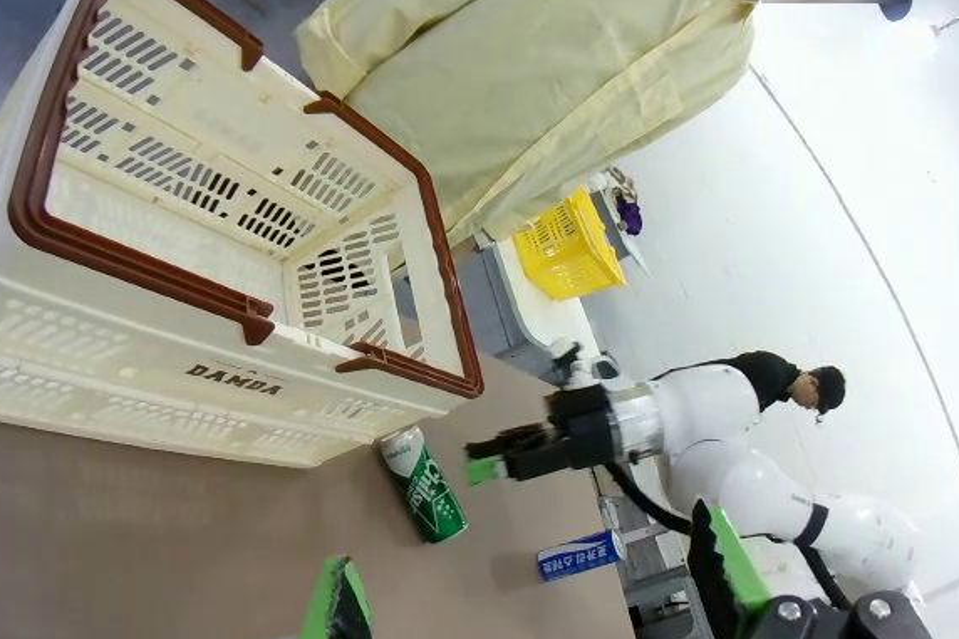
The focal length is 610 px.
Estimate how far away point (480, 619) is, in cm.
71.4
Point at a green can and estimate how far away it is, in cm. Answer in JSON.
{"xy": [438, 514], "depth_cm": 67.1}
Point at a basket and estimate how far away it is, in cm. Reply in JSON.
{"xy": [180, 232], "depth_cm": 53.4}
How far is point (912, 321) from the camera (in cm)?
330.6
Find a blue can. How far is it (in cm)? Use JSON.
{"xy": [597, 550], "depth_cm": 86.9}
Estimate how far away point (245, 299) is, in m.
0.298
